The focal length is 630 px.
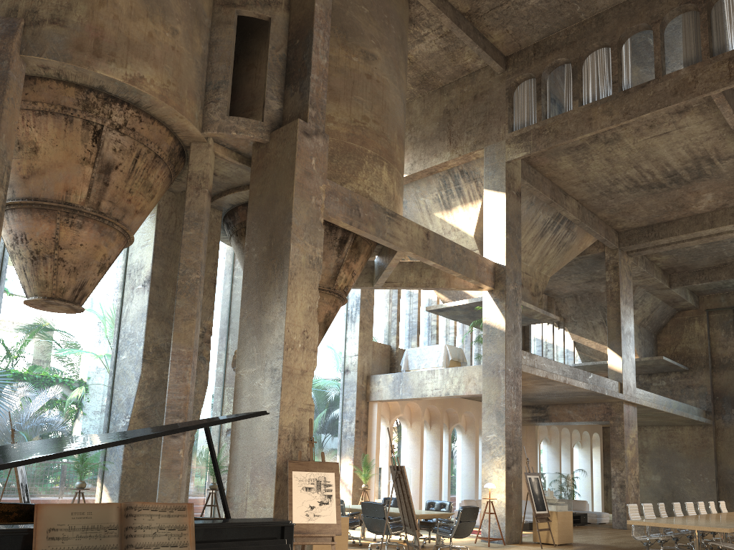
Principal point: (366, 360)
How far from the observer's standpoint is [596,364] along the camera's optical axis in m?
26.3

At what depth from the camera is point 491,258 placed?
1479cm

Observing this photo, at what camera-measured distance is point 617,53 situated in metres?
13.4

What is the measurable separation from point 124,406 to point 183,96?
5266mm

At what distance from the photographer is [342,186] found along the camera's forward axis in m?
11.1

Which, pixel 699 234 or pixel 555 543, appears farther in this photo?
pixel 699 234

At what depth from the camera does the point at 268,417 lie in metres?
8.61

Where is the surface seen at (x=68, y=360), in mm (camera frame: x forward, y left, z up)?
(48797, 23127, -37)

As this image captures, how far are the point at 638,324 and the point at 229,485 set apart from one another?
22106 mm

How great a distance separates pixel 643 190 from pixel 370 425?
32.6ft

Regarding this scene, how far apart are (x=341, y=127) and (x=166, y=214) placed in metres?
3.57

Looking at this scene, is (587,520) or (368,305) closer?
(368,305)

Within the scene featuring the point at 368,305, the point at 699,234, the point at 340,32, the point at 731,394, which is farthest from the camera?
the point at 731,394

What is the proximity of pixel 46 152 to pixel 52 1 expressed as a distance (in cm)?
184

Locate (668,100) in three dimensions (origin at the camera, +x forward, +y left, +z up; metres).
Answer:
(12.50, -5.98, 5.16)

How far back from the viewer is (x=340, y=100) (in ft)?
38.2

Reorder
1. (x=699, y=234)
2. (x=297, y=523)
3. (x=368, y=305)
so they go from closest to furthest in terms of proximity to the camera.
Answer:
(x=297, y=523), (x=368, y=305), (x=699, y=234)

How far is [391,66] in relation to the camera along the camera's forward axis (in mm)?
12572

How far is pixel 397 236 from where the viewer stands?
39.6ft

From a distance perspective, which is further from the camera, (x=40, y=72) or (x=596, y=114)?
(x=596, y=114)

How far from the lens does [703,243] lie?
69.2 feet

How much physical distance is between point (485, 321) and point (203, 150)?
7.58 metres

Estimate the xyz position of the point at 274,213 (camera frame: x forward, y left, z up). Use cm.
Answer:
(924, 135, 216)
